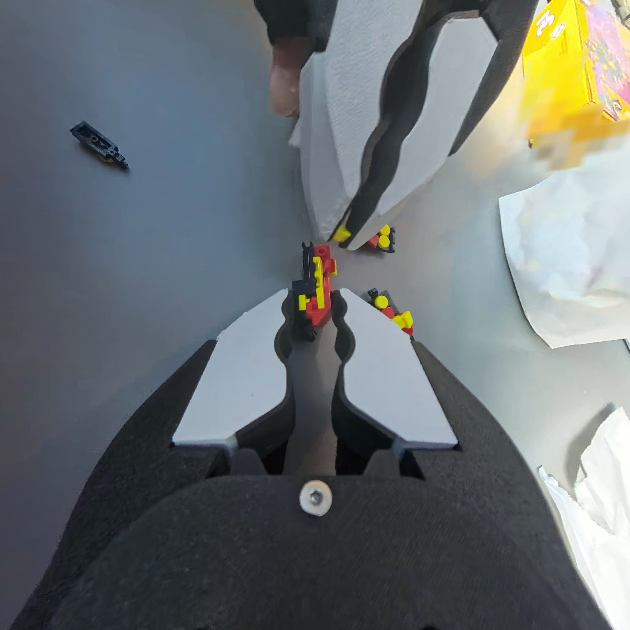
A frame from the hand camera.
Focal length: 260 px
Which has more distance from the camera: the surface at (579, 295) or the surface at (201, 89)?
the surface at (579, 295)
what is distance of the surface at (92, 348) to the camera
114 millimetres
So which is further, the surface at (468, 173) or the surface at (149, 377)?
the surface at (468, 173)
